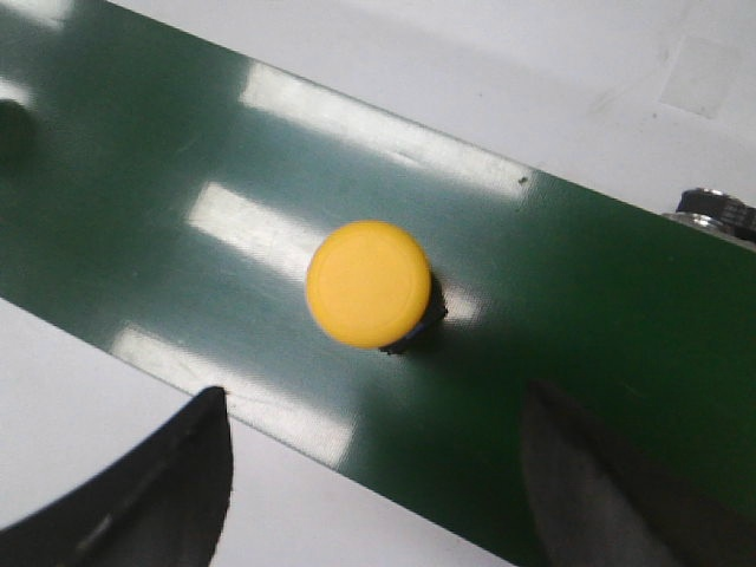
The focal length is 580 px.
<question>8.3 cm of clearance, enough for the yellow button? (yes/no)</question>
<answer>yes</answer>
